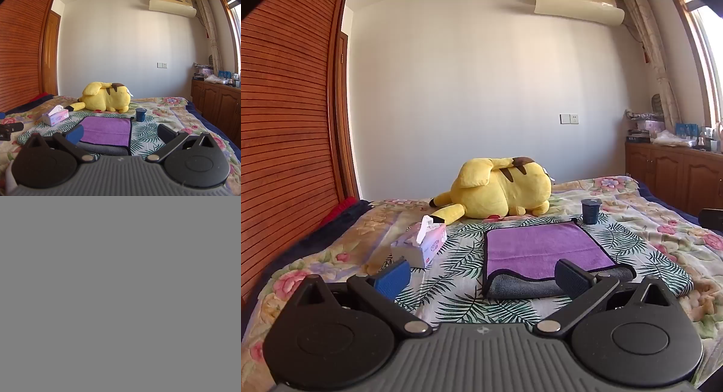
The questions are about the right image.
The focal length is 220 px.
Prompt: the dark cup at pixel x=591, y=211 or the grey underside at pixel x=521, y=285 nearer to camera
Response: the grey underside

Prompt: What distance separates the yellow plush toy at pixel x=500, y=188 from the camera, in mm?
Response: 809 mm

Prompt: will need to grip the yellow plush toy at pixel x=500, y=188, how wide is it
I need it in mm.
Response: 211 mm

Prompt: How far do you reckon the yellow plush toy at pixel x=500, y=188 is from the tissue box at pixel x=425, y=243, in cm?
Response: 40.6 cm

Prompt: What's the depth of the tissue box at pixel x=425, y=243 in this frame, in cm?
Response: 48.3 cm

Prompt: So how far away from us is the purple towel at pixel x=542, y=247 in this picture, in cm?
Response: 52.5 cm

